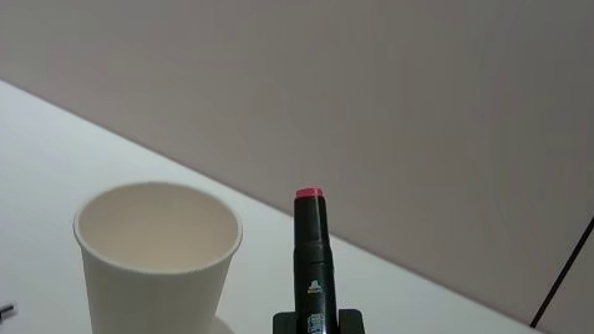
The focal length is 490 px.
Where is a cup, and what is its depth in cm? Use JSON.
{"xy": [152, 281], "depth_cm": 24.0}
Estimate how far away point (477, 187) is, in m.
0.42
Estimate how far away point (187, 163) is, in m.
0.54
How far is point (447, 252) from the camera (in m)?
0.46
